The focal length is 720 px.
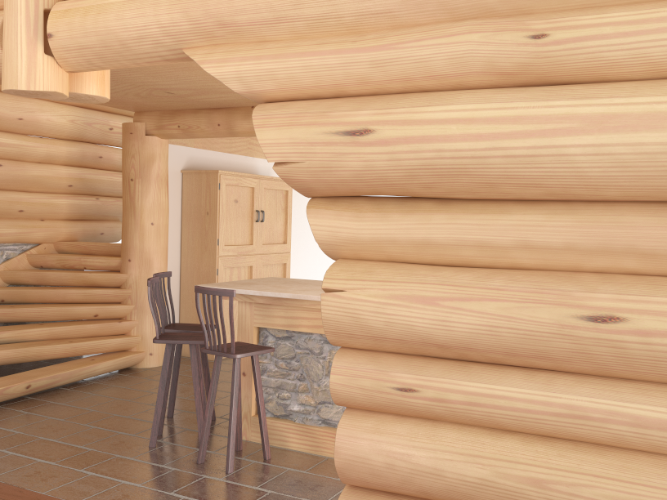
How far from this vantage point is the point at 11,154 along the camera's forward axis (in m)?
8.50

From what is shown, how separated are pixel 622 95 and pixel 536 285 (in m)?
0.88

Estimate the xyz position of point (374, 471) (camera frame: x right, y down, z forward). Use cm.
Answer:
(20, 108, 354)

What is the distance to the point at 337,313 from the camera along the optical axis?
360 cm

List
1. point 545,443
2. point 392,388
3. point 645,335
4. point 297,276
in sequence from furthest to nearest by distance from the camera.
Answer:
1. point 297,276
2. point 392,388
3. point 545,443
4. point 645,335

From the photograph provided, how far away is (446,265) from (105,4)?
258cm

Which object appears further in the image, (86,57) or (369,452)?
(86,57)

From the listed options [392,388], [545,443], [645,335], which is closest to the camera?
[645,335]

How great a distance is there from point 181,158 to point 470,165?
21.8 feet

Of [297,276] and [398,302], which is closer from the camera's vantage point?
[398,302]

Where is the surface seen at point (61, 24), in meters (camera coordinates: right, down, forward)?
(-1.68, -1.39, 4.48)

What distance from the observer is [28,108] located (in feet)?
28.2

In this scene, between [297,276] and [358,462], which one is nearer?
[358,462]

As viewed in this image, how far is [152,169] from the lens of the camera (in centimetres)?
860

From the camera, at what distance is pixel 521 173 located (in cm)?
318

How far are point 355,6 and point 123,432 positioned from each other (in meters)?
4.14

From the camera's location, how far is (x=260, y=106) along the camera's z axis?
3.90 meters

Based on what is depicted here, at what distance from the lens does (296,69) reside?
3.75 meters

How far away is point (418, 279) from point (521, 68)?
1074 mm

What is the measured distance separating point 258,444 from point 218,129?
3723 mm

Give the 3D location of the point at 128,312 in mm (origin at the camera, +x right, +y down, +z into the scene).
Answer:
(-2427, 741, 8594)

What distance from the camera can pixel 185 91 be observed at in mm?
7099

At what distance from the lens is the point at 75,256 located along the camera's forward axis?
875 centimetres
